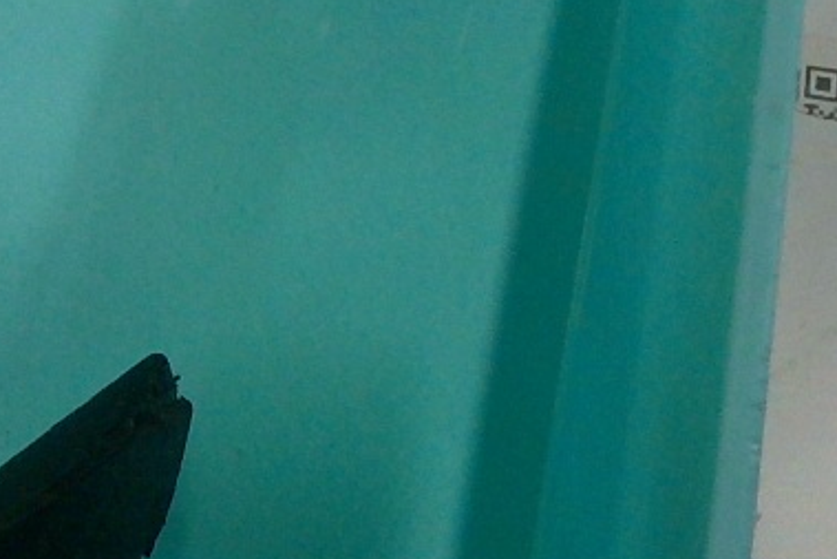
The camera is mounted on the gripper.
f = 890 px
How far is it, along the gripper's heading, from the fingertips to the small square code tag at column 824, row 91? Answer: roughly 104 millimeters
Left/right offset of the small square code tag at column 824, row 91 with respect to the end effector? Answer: right 68 millimeters
